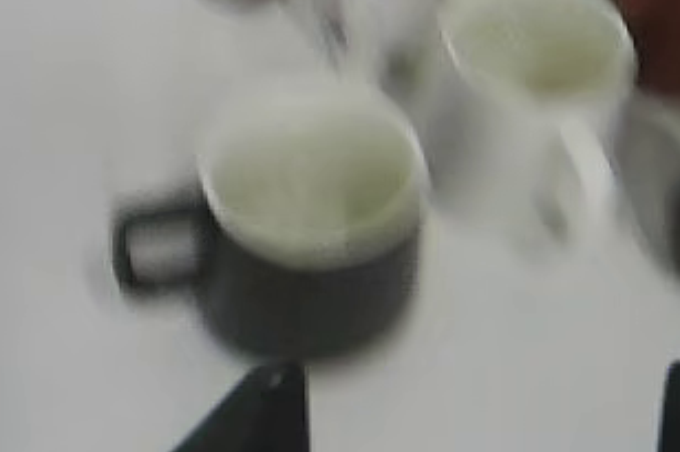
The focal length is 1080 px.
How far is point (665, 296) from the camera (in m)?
0.48
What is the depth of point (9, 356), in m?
0.42
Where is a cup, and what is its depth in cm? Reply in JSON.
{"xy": [294, 239], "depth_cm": 37.4}
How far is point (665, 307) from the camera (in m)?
0.47
